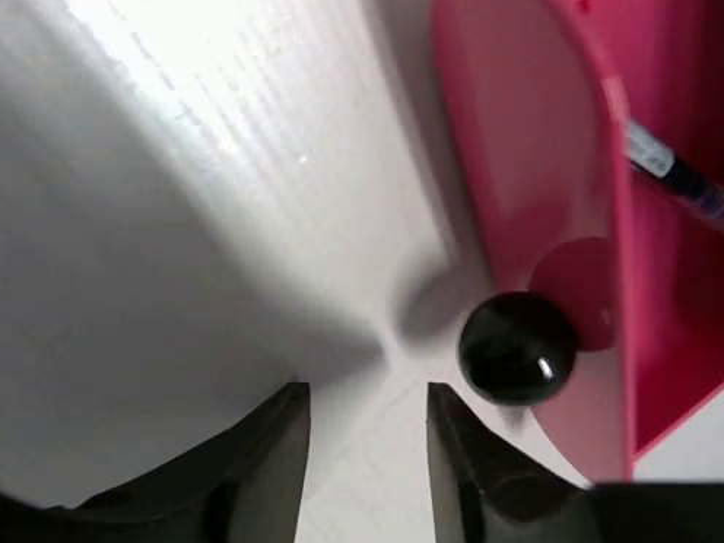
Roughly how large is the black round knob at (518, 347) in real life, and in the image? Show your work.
Actual size ≈ 2.9 cm
Endpoints: (492, 400), (543, 298)
Size in pixels = √((543 - 492)² + (400 - 298)²) = 114 px
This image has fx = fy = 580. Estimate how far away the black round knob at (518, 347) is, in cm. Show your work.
Distance from the camera = focal length · actual size / size in pixels = 580 · 2.9 / 114 = 14.8 cm
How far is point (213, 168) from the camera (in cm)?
10.9
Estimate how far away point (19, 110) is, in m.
0.087
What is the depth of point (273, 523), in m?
0.117
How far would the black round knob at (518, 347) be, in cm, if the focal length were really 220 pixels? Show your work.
Distance from the camera = focal length · actual size / size in pixels = 220 · 2.9 / 114 = 5.6 cm
